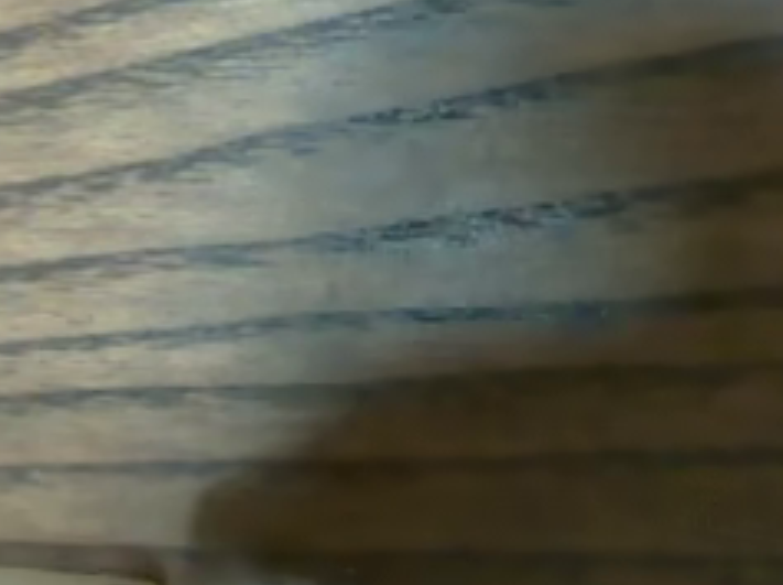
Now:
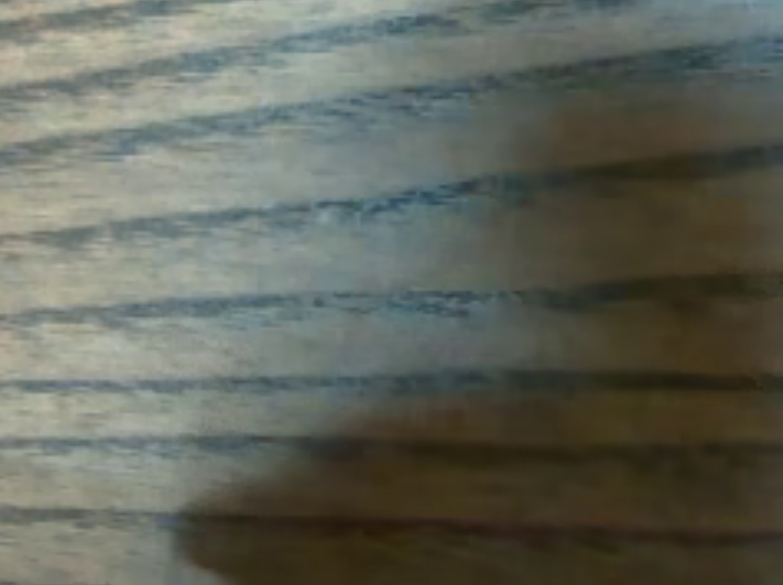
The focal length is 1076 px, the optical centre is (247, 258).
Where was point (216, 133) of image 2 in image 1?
[28, 107]
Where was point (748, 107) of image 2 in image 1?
[496, 48]
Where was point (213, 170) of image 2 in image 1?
[28, 142]
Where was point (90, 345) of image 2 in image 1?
out of view
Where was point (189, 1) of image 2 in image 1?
out of view
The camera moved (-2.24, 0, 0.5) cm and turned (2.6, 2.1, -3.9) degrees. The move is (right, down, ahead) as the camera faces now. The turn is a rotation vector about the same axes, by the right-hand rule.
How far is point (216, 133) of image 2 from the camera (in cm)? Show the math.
Match in image 1: (28, 107)
Lens distortion: small
With the camera's turn undone = (28, 107) rotated by (-2.6, -2.1, 3.9) degrees = (-3, 140)
Parallax in x = -3 - 216 = -219 px
Pixels from centre = -3 - 247 = -250 px
Depth = (focal length * move right - pixels from centre * move ahead) / parallax = (1076 * (-2.24) - (-250) * 0.5) / (-219) = (-2410.24 - (-125)) / (-219) = -2285.24 / (-219) = 10.4 cm
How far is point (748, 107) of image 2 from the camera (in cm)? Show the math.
Match in image 1: (496, 48)
Lens distortion: small
With the camera's turn undone = (496, 48) rotated by (-2.6, -2.1, 3.9) degrees = (465, 115)
Parallax in x = 465 - 748 = -283 px
Pixels from centre = 465 - 247 = 218 px
Depth = (focal length * move right - pixels from centre * move ahead) / parallax = (1076 * (-2.24) - 218 * 0.5) / (-283) = (-2410.24 - 109) / (-283) = -2519.24 / (-283) = 8.9 cm
